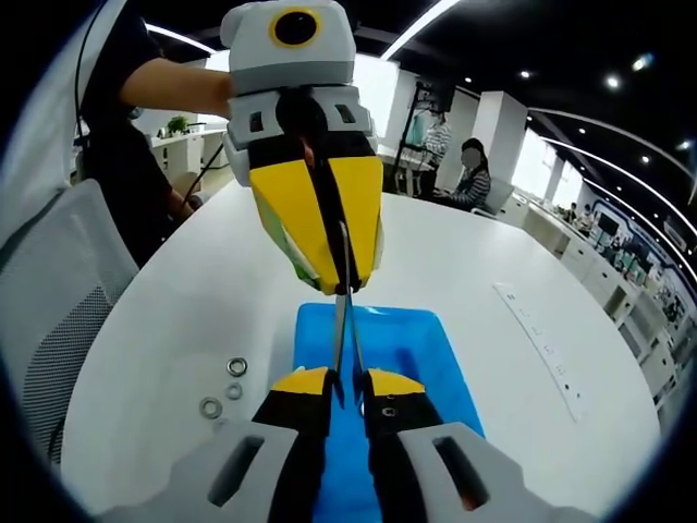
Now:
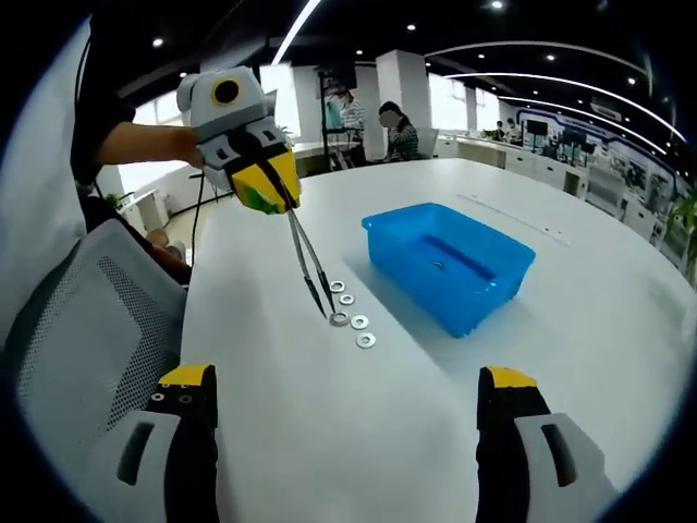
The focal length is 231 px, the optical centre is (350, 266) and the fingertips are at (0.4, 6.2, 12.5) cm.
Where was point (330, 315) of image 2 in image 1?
[205, 396]
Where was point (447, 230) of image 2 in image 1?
[426, 356]
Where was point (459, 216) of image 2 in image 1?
[445, 344]
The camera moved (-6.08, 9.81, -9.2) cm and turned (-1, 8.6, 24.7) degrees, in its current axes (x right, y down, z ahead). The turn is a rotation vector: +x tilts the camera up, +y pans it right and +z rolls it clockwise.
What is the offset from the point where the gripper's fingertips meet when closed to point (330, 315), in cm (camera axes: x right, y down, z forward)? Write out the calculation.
In image 1: (205, 396)
Lens distortion: too large to triangulate
Depth ≈ 21.5 cm
Right of the camera ≈ -1.8 cm
Down from the camera ≈ 4.7 cm
Offset = (right, down, depth) − fingertips = (-1.8, 4.7, 21.5) − (0.4, 6.2, 12.5) = (-2.2, -1.5, 9.0) cm
Would the fingertips close on that exact spot? no
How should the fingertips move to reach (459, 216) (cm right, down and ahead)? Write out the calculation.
In image 1: (445, 344)
Lens distortion: too large to triangulate
Depth ≈ 26.5 cm
Right of the camera ≈ 13.9 cm
Down from the camera ≈ -6.4 cm
Offset = (right, down, depth) − fingertips = (13.9, -6.4, 26.5) − (0.4, 6.2, 12.5) = (13.5, -12.6, 14.0) cm
Would the fingertips close on that exact spot? no
